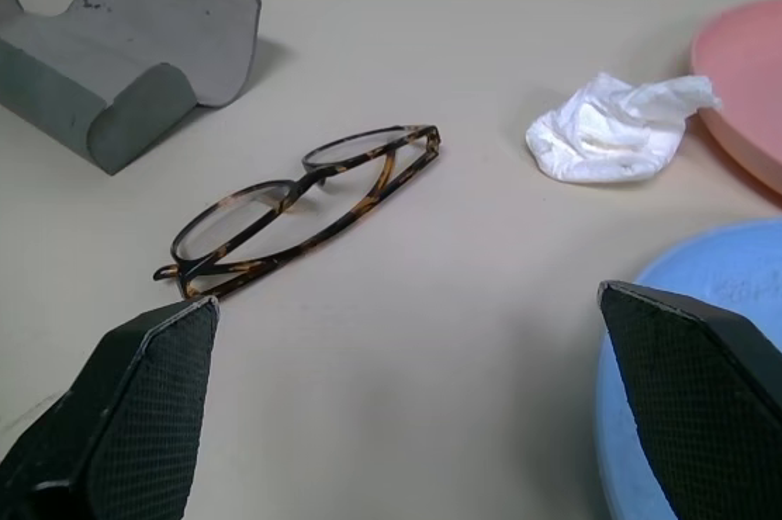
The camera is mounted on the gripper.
**I'd like the real length of the white tissue seen at (619, 131), please.**
Around 6.6 cm, longest side.

**How far away does the white tissue seen at (619, 131) sit from the point where this was shot?**
Estimated at 23.2 cm.

